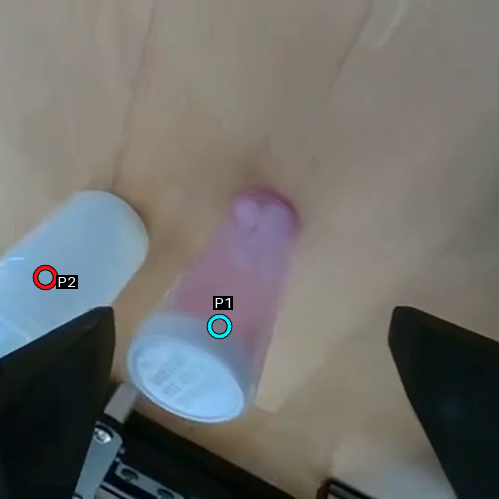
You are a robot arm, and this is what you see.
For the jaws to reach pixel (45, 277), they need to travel 0.055 m left, 0.008 m up and 0.015 m forward.
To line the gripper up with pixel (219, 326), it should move 0.008 m left and 0.012 m up.
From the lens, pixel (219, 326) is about 0.087 m away.
